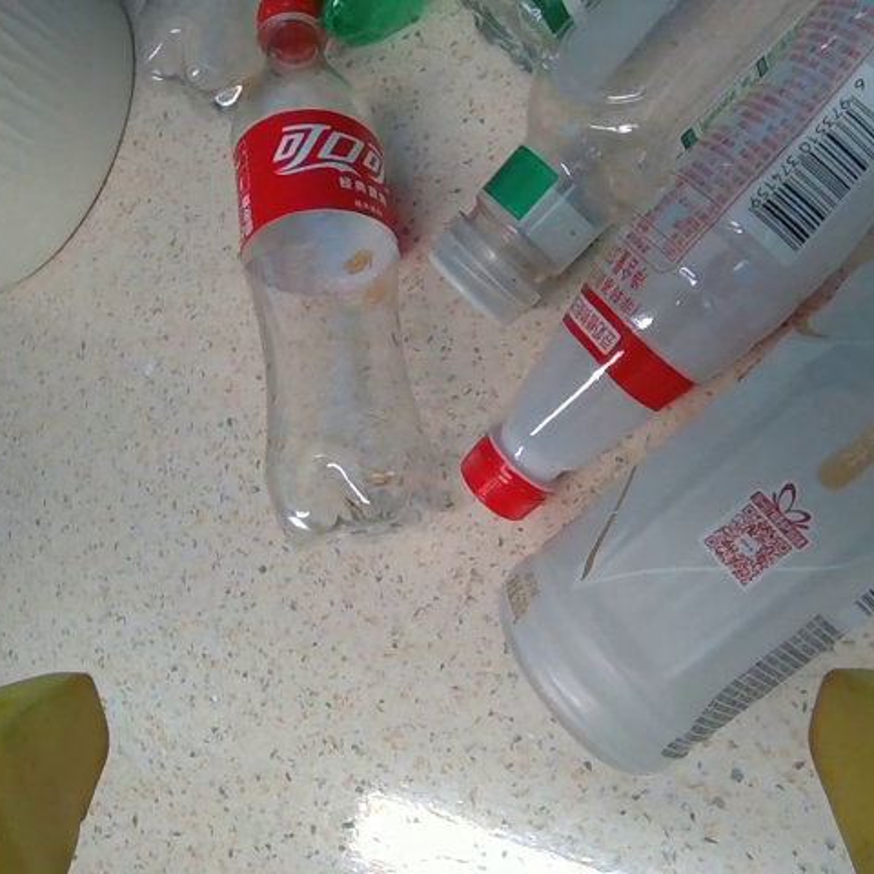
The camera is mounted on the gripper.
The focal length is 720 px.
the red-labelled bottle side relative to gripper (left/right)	left
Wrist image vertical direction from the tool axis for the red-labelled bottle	up
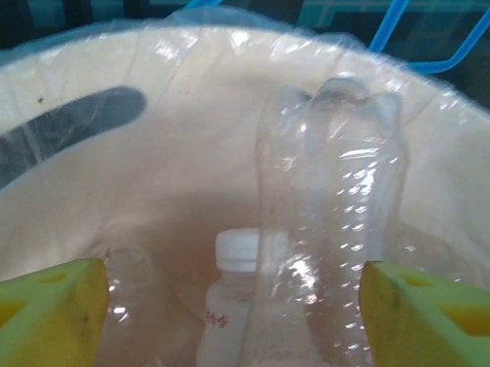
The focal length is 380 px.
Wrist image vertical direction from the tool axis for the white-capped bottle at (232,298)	down
